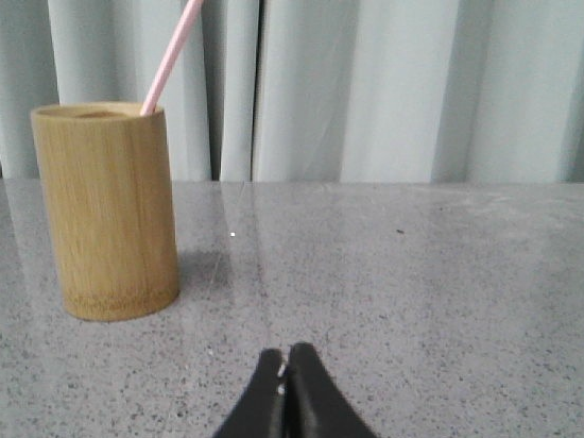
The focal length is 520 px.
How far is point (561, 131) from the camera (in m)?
0.666
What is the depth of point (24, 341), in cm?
31.9
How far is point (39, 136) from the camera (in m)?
0.304
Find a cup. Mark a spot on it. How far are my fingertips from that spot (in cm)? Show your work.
Where the fingertips would meet: pixel (297, 386), depth ~ 11.7 cm
Cup: pixel (102, 154), depth ~ 29.9 cm
Ahead = object depth - fingertip depth = 29.9 - 11.7 = 18.2 cm
Right of the fingertips ~ -10.6 cm
Down from the fingertips ~ -8.2 cm
Straight-line distance = sqrt(ahead**2 + right**2 + down**2) = sqrt(18.2**2 + (-10.6)**2 + (-8.2)**2) = 22.6 cm
